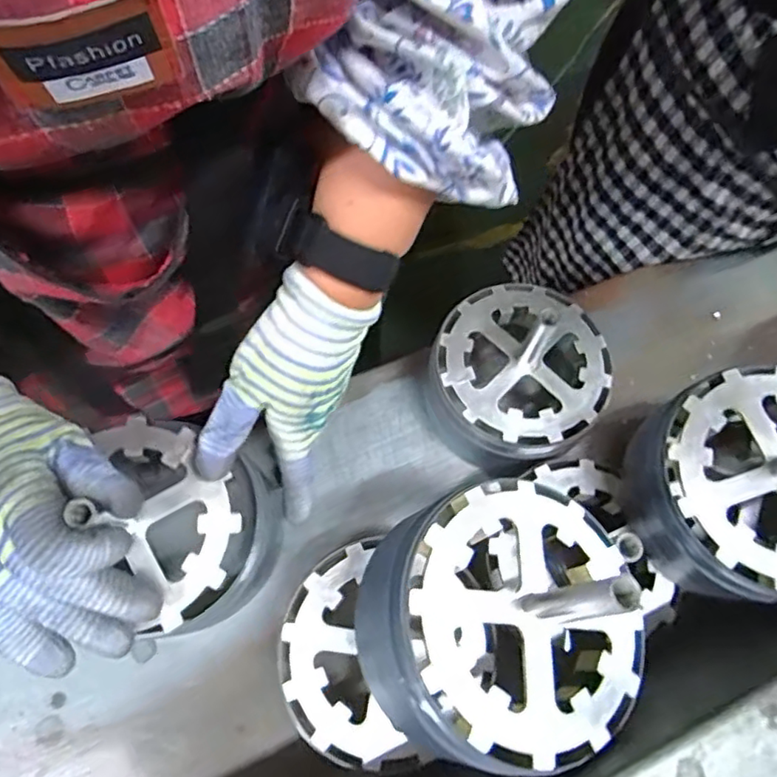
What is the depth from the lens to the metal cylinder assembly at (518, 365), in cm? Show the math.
Edges: (422, 385), (613, 385)
Actual size across the view ≈ 14.6 cm
Size in the image = 613 - 422 = 191 px
Focal length ≈ 590 px
Distance = focal length × actual size / size in the image = 590 × 14.6 / 191 = 45.1 cm
